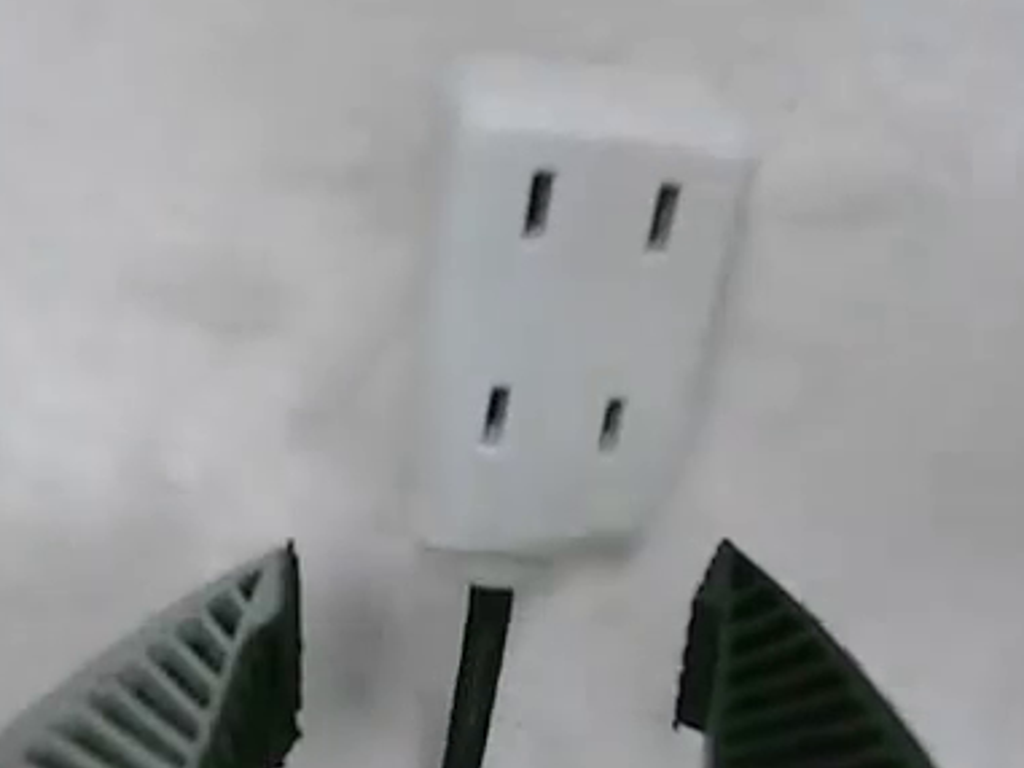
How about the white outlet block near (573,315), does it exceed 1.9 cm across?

Yes.

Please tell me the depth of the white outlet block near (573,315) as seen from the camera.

Close to 12.6 cm.

